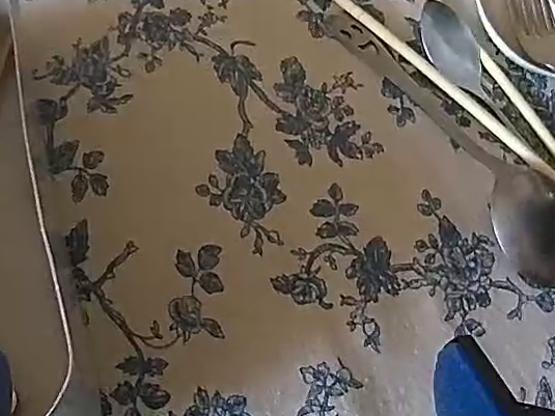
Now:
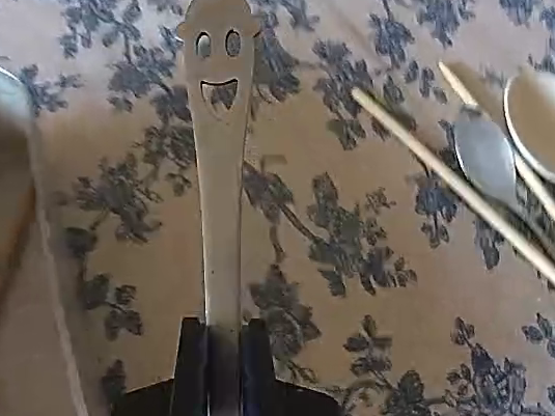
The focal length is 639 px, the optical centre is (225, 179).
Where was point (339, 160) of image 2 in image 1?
[308, 46]
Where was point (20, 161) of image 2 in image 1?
out of view
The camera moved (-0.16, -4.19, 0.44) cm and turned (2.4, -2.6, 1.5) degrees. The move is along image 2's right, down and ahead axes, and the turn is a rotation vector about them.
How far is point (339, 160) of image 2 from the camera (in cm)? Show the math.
Match in image 1: (308, 46)
Lens distortion: small
Without the rotation = (308, 46) rotated by (-2.4, 2.6, -1.5) degrees = (334, 70)
Shift in y = 70 − 160 = -90 px
Pixels from centre = 70 − 179 = -109 px
Depth = (focal length × move down − pixels from centre × move ahead) / shift = (639 × (-4.19) − (-109) × 0.44) / (-90) = (-2677.41 − (-47.96)) / (-90) = -2629.45 / (-90) = 29.2 cm
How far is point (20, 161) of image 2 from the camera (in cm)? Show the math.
Match in image 1: out of view, so can't triangulate
Estimated depth ≈ 28.1 cm
